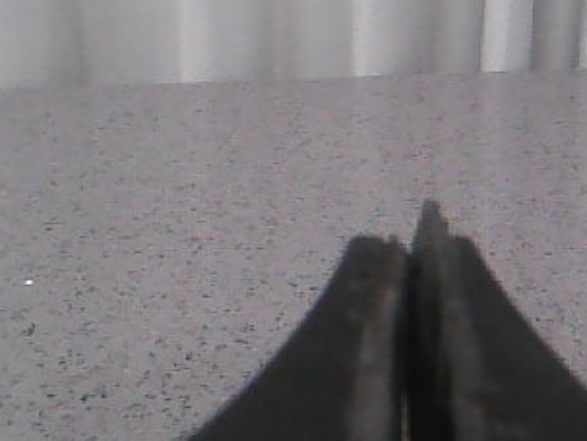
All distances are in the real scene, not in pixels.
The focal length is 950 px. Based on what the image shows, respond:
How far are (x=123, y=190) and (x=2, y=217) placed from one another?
2.56 inches

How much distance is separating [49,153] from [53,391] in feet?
0.81

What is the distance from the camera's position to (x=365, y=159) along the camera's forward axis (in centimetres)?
60.4

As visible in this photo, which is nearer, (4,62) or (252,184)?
(252,184)

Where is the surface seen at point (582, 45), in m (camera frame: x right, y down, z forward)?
(0.242, -0.145, 0.768)

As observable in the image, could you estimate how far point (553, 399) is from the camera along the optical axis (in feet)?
0.26

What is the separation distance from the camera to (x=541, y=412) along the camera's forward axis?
7.6cm

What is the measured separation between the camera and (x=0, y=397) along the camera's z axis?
409mm

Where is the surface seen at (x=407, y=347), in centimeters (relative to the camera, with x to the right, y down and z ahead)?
(1.2, 1.4, 10.5)

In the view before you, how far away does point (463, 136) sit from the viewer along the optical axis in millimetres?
635

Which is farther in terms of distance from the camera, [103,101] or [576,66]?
[576,66]

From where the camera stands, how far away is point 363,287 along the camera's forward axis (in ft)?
0.34

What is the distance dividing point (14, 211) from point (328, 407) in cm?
50.2

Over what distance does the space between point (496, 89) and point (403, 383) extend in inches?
25.30

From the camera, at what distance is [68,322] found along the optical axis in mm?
455

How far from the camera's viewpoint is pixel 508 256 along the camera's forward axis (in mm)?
490

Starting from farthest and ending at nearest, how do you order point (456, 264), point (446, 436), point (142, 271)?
point (142, 271), point (456, 264), point (446, 436)

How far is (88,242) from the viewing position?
520 mm

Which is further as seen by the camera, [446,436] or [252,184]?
[252,184]

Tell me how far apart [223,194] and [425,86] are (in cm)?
23.3

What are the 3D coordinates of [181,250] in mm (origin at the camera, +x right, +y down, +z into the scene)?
(-57, 15, 508)

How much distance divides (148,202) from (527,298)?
8.89 inches

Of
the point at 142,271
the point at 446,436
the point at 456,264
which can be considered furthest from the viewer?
the point at 142,271
